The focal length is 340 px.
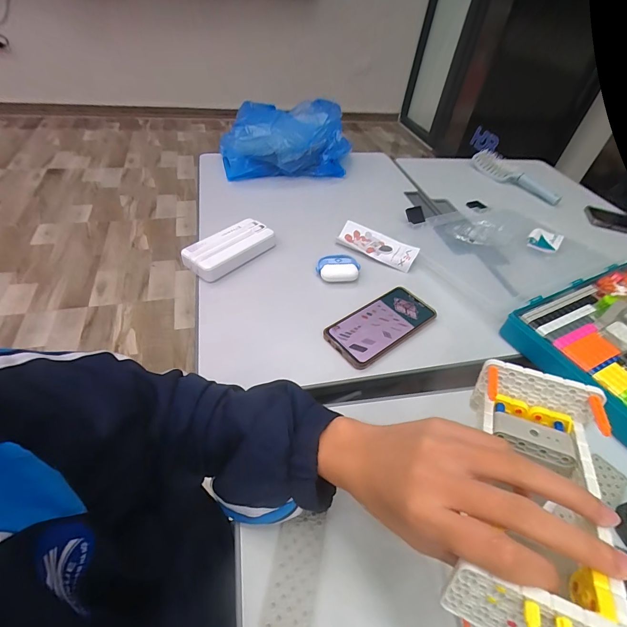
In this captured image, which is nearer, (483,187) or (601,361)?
(601,361)

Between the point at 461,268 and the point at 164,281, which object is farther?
the point at 164,281

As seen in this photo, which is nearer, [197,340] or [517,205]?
[197,340]

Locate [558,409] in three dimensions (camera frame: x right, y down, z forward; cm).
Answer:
(17.5, 6.8, 24.5)

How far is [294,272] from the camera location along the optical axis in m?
0.54

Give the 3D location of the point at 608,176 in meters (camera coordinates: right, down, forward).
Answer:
(1.390, -0.643, 1.614)

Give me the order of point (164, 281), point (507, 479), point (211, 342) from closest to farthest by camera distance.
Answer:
point (507, 479), point (211, 342), point (164, 281)

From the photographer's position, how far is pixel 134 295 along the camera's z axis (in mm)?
1326

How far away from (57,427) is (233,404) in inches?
4.91

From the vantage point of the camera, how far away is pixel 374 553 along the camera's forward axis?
29.9 cm

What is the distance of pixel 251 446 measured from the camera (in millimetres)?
274

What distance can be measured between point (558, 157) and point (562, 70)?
0.39 meters

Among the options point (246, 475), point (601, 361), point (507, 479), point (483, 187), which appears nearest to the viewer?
point (507, 479)

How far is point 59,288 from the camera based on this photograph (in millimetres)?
1249

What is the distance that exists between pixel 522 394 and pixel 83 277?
156.4cm

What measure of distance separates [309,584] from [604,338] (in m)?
0.46

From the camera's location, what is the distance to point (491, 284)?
1.795 ft

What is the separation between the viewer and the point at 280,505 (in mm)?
274

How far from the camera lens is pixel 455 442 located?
0.672 feet

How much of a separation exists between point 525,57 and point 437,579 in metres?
1.77

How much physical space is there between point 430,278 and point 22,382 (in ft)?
1.71

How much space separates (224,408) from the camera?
0.31 meters

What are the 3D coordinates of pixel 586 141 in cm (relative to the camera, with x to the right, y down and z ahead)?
(122.5, -77.4, 153.9)
